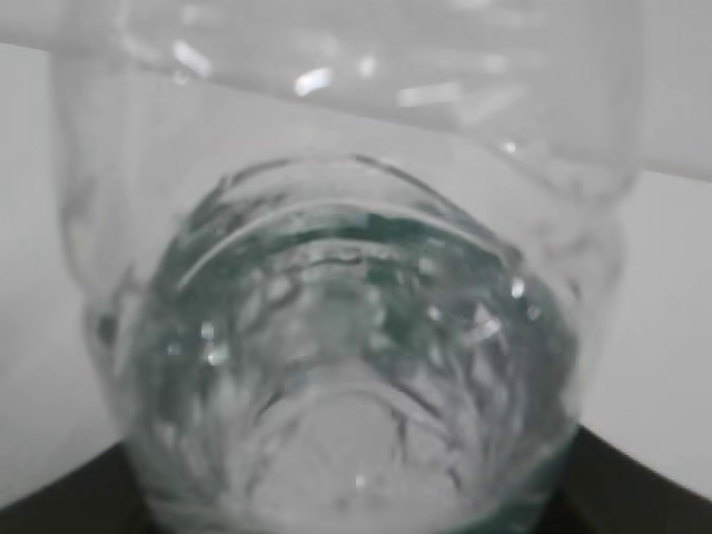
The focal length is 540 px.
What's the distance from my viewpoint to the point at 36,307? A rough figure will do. about 13 inches
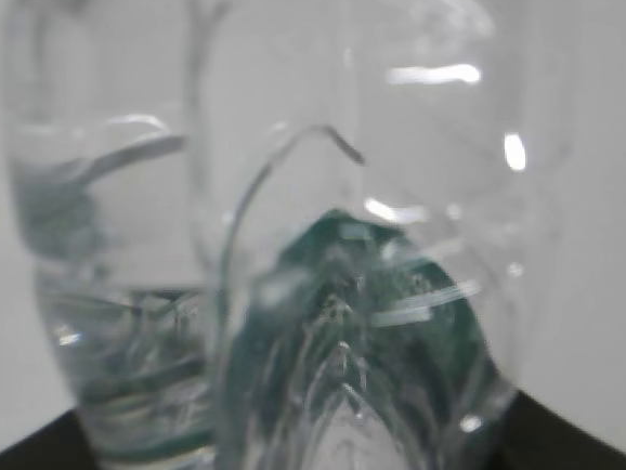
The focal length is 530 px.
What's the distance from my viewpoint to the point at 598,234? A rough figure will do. about 13 inches
